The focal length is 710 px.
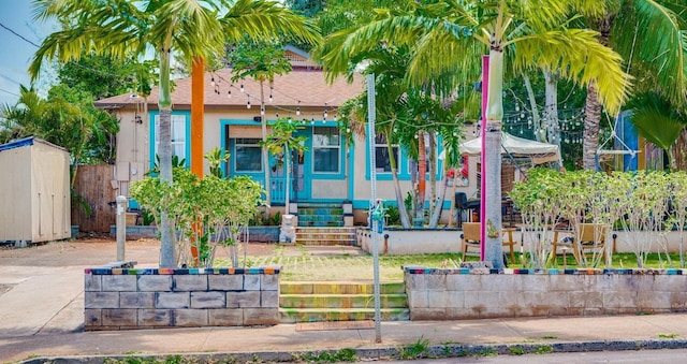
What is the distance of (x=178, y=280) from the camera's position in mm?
9312

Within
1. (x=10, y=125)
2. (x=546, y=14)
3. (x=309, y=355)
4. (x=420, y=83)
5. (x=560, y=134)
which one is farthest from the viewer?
(x=560, y=134)

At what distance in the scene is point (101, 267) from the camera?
9.37m

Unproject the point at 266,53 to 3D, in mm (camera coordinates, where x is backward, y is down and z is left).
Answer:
(-18000, -3276, 1952)

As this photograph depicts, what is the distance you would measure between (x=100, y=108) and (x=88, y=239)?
416 cm

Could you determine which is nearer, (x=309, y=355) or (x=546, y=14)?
(x=309, y=355)

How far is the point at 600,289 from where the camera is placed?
9.70m

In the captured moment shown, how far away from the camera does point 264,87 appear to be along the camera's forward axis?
73.0ft

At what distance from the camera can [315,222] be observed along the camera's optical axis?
19.9 m

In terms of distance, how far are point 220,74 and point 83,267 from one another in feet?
37.7

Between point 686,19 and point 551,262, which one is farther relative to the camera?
point 686,19

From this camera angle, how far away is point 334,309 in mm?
9734

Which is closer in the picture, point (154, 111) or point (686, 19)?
point (686, 19)

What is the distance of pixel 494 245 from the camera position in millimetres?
10023

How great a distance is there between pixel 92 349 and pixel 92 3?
4528 millimetres

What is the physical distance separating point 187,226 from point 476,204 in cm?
931

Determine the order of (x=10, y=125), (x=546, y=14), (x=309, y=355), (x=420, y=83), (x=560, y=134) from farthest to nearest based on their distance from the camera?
1. (x=560, y=134)
2. (x=10, y=125)
3. (x=420, y=83)
4. (x=546, y=14)
5. (x=309, y=355)

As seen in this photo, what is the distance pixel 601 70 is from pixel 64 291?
881cm

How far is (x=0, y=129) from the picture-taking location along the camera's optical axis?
66.5 ft

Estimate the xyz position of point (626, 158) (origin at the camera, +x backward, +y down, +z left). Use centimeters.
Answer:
(-2183, -73, -872)

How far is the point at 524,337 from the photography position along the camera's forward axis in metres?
8.34

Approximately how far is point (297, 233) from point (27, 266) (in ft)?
22.3

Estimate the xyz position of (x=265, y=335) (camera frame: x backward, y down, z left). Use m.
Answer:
(-8.74, 1.90, 0.96)
